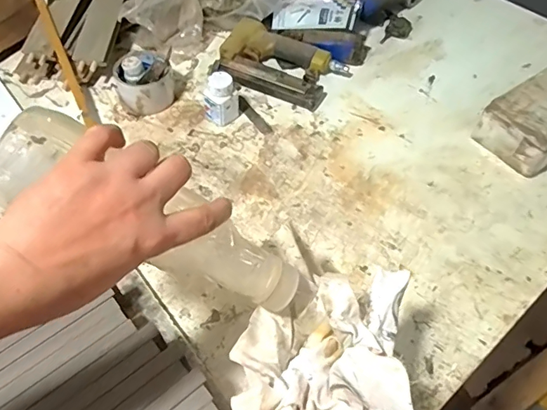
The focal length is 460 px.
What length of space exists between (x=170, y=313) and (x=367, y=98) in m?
0.453

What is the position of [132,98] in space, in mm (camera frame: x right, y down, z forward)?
(-211, -159, 682)

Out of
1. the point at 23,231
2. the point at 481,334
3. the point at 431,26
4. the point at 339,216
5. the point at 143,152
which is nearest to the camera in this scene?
the point at 23,231

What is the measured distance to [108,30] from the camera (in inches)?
29.36

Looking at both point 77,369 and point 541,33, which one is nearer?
point 77,369

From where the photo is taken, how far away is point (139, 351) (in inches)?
16.09

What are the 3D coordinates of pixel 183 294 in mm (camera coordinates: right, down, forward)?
(-104, 104, 528)

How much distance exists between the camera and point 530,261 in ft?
1.804

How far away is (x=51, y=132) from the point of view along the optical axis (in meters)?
0.298

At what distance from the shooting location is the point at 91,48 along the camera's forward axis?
2.350 feet

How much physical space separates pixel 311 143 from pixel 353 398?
1.389ft

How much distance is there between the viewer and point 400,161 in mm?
647

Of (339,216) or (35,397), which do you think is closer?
(35,397)

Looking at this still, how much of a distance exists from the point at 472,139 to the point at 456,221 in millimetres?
157

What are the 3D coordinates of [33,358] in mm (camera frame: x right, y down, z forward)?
(-211, 135, 404)

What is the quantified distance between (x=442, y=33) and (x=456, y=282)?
1.701 feet

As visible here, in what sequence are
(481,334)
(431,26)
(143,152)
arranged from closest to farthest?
(143,152) < (481,334) < (431,26)

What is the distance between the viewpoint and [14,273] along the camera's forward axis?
225 mm

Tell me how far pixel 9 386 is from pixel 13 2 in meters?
0.625

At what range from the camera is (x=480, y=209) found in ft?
1.966

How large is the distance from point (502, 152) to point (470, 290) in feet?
0.732

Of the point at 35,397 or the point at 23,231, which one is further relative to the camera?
the point at 35,397

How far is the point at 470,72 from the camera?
2.525ft
